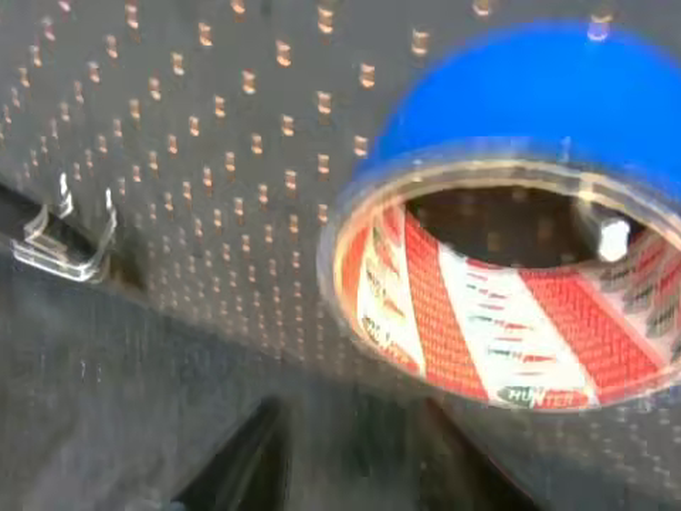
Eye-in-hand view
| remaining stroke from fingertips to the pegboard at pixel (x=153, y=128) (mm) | 112 |
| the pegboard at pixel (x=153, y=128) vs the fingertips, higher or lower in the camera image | higher |
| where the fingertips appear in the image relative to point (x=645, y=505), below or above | above |
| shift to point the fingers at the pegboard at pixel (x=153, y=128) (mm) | left by 80 / up by 33 |
